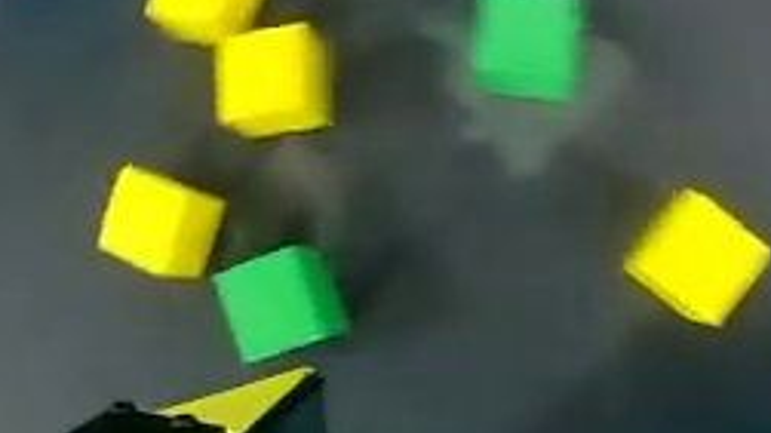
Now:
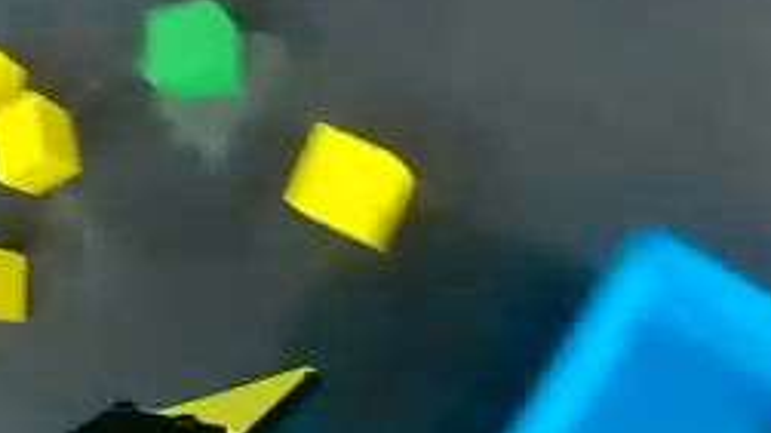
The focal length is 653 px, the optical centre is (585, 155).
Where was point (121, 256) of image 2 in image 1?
[362, 245]
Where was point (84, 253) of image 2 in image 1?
[311, 226]
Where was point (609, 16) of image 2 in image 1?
out of view
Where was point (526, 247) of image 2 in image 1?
out of view
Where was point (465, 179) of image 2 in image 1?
out of view
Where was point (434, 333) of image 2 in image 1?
[720, 418]
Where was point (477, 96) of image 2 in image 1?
out of view
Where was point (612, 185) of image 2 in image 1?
out of view
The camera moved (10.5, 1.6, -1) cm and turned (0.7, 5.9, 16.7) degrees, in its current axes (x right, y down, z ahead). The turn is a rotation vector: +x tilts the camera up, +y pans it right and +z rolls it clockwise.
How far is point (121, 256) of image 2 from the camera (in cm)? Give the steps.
Match in image 1: (362, 245)
Lens distortion: too large to triangulate
Depth ≈ 21.5 cm
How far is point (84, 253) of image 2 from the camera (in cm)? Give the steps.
Match in image 1: (311, 226)
Lens distortion: too large to triangulate
Depth ≈ 21.3 cm
